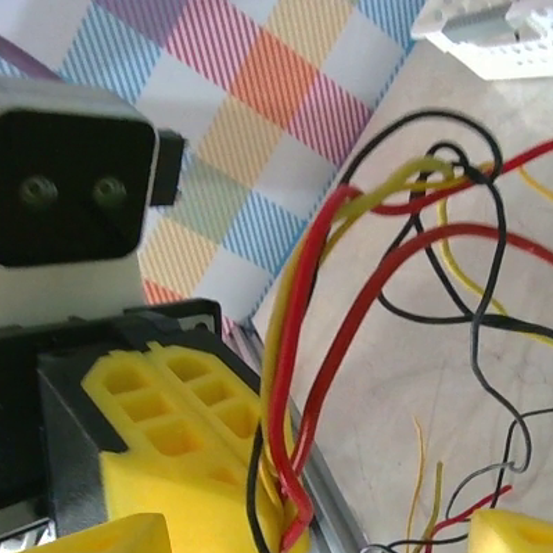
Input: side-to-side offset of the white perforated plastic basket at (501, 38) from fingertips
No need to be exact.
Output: That's 13cm right.
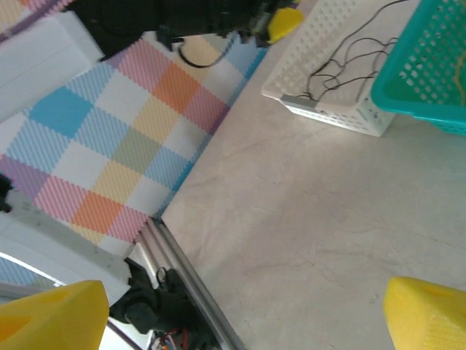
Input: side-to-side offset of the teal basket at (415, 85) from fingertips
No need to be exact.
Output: That's 19cm right.
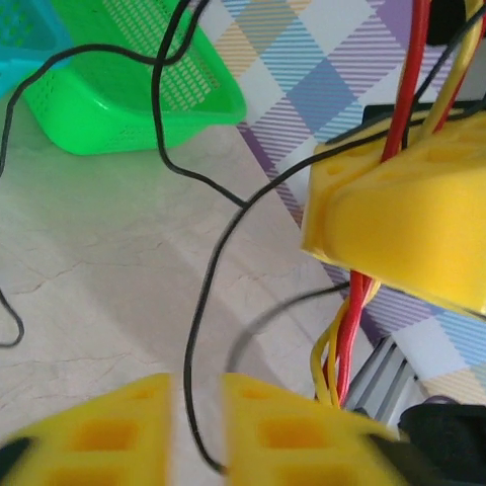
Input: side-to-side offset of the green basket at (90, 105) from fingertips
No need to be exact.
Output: That's 8cm left.
